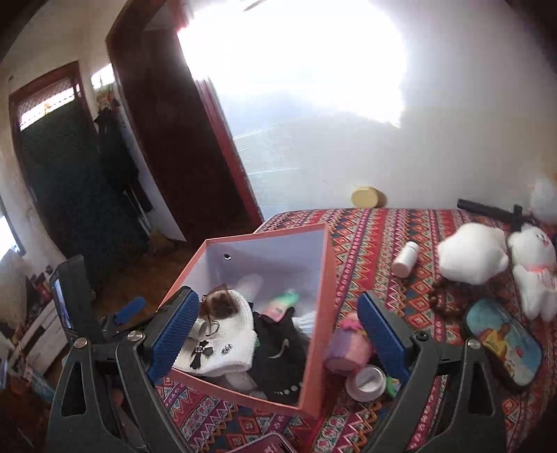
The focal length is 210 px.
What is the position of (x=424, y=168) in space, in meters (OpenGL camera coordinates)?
(0.460, 0.190, -0.524)

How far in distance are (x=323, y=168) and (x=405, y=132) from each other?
0.317 metres

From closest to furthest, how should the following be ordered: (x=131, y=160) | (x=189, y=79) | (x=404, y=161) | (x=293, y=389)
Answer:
(x=293, y=389), (x=404, y=161), (x=189, y=79), (x=131, y=160)

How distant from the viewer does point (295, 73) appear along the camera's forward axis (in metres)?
0.558

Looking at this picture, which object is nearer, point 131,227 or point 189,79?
point 189,79

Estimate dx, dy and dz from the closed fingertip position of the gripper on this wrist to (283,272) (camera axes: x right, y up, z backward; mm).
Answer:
(20, -64, -381)

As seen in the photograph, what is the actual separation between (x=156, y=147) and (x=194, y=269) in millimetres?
1158

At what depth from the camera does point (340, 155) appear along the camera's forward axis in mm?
663

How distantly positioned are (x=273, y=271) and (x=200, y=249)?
185mm

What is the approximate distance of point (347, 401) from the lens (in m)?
0.225

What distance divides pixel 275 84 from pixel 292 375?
0.795 metres

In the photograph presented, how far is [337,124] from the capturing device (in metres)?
0.604

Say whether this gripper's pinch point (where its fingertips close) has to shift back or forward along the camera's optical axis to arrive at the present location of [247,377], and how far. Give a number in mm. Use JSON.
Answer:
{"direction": "forward", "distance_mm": 138}

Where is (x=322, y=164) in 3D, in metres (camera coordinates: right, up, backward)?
(0.165, 0.232, -0.717)

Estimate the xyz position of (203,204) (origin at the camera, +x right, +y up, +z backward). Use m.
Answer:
(-0.581, 0.211, -1.671)

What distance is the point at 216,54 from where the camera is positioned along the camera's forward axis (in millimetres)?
618

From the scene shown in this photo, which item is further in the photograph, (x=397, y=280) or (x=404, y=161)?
(x=404, y=161)

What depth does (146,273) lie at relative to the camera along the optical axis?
168.3cm

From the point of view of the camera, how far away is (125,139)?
4.265 feet

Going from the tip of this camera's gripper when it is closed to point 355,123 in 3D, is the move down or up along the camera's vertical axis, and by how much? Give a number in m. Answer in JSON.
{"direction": "up", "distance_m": 0.369}

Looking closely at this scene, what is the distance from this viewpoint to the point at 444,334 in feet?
0.796

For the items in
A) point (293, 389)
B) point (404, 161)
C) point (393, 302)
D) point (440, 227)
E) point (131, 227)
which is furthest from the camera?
point (131, 227)

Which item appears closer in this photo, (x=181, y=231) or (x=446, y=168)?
(x=446, y=168)

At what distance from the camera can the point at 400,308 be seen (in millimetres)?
323

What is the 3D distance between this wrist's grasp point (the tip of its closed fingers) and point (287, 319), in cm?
24.0

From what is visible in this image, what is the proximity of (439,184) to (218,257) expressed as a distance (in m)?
0.697

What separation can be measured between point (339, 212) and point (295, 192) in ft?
0.786
